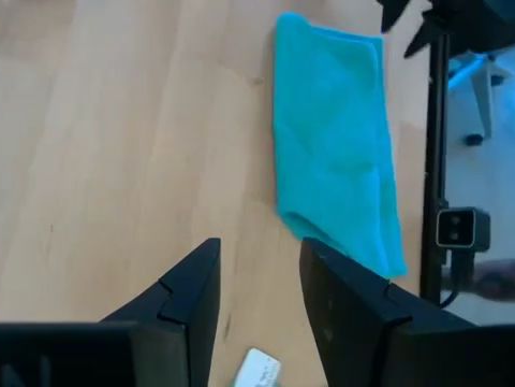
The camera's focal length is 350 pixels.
* **lateral correction for the teal towel at pixel (334, 152) (mm):** 105 to the right
* **fingers to the teal towel at pixel (334, 152) forward along the gripper's pointing direction (mm):** 280
* **wrist-cam vertical offset from the gripper axis to the small white tag (mm):** 207 down
* **end effector to the small white tag axial (mm):** 152
